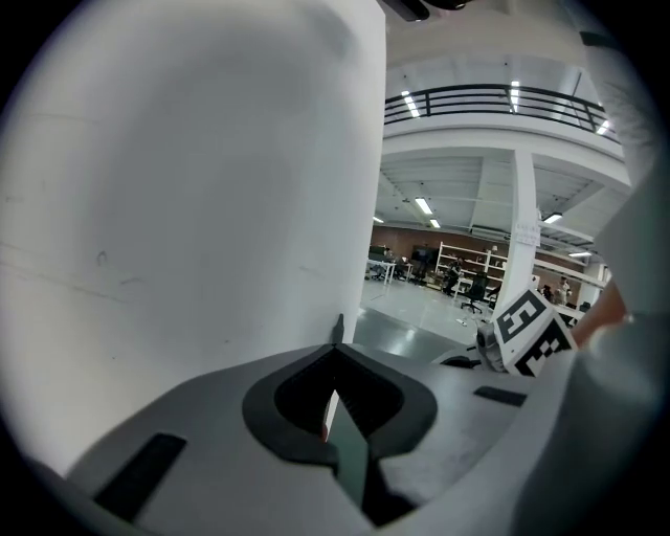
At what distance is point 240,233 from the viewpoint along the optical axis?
0.488ft

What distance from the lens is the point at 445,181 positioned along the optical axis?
2.654 meters

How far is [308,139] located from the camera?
0.181 m

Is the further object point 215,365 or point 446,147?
point 446,147

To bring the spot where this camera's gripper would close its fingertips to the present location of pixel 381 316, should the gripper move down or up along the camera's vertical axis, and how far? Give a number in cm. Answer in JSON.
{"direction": "down", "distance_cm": 62.5}

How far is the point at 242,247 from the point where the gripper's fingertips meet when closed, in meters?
0.136

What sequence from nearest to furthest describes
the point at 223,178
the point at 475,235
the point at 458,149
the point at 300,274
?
the point at 223,178 → the point at 300,274 → the point at 458,149 → the point at 475,235

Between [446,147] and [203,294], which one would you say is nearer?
[203,294]

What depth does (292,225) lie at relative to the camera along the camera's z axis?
7.58 inches

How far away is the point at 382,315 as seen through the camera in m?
2.152

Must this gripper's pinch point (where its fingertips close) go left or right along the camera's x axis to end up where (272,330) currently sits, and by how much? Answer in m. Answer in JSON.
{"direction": "left", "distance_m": 0.091}

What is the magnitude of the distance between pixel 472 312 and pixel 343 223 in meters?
4.944

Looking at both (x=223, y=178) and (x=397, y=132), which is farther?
(x=397, y=132)

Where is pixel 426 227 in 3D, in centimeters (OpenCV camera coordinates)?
(357.5, -159.5, 552.0)

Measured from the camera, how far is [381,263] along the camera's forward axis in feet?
17.514

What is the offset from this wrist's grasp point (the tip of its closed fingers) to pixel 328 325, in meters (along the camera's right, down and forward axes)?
(-0.019, 0.051, 0.172)

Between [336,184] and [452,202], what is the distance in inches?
193.26

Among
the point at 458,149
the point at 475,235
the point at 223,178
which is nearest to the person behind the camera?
the point at 223,178

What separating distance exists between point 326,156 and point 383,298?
12.848ft

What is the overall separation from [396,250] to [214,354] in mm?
6838

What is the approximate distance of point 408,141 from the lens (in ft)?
5.634

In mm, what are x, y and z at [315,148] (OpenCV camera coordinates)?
(-27, -172, 192)

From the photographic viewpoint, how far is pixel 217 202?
12.6 centimetres

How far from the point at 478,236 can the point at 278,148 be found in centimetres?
673.5

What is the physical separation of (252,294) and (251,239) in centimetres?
6.3

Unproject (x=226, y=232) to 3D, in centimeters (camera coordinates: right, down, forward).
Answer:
(-10.8, -3.6, 13.8)

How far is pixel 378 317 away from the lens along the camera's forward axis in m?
2.079
